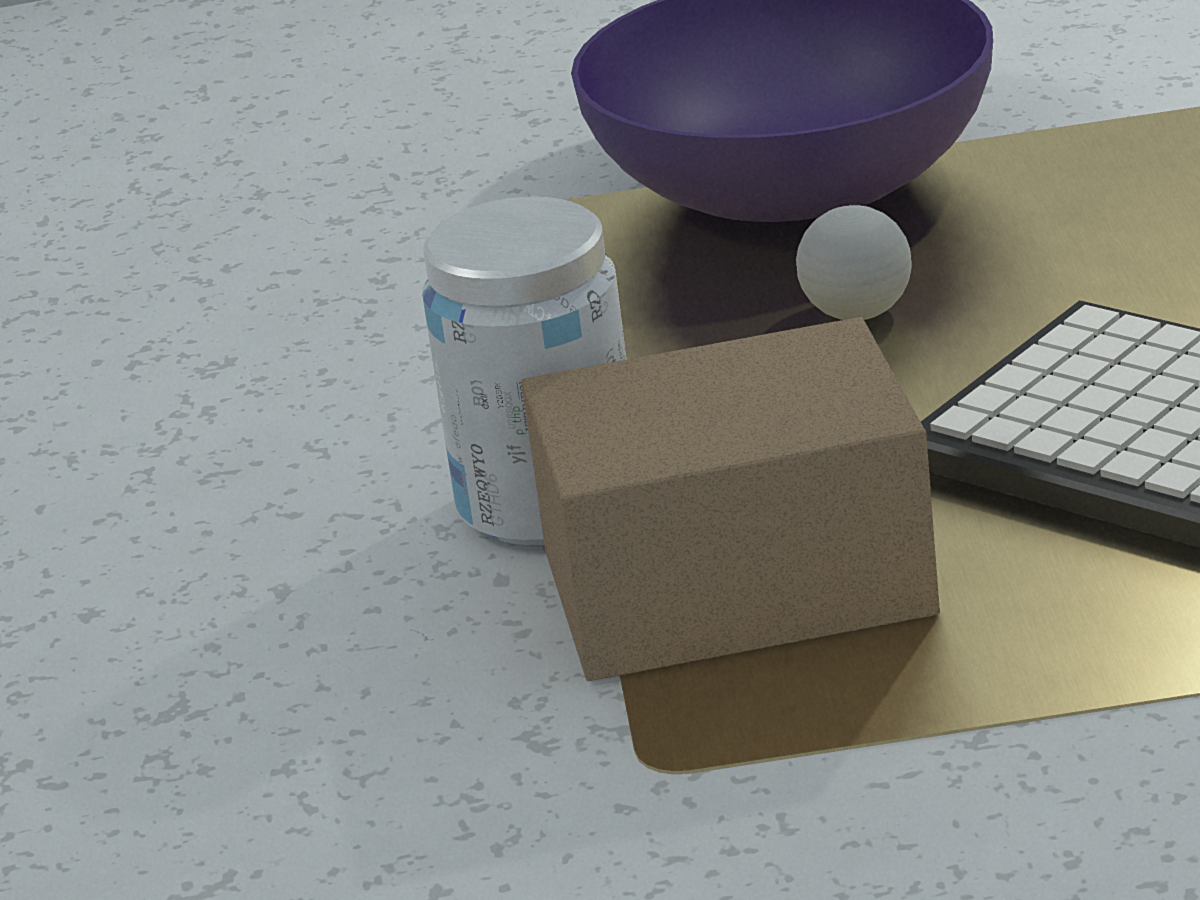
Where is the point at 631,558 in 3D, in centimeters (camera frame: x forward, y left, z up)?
(117.4, -1.1, -3.8)

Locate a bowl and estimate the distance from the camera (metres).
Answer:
[782, 91], 1.595 metres

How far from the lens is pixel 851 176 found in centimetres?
145.1

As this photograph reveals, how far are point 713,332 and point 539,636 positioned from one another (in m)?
0.236

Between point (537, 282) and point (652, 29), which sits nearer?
point (537, 282)

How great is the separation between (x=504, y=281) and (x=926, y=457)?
0.554ft

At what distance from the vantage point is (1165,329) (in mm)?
1341

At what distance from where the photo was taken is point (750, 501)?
1.172 meters

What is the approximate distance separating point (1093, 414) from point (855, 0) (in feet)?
1.202

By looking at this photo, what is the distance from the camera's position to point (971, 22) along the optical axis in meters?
1.532

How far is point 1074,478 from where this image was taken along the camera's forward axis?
125.3cm

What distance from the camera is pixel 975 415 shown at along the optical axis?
1.297 metres

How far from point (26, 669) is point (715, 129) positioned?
48.5cm

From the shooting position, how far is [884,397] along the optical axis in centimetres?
119.4

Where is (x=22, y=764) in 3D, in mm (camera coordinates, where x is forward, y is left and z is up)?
(1193, 204, -111)

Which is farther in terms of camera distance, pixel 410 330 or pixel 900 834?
pixel 410 330

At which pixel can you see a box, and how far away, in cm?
[732, 497], 117.0 cm

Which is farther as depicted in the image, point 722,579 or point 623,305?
point 623,305

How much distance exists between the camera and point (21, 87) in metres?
1.760
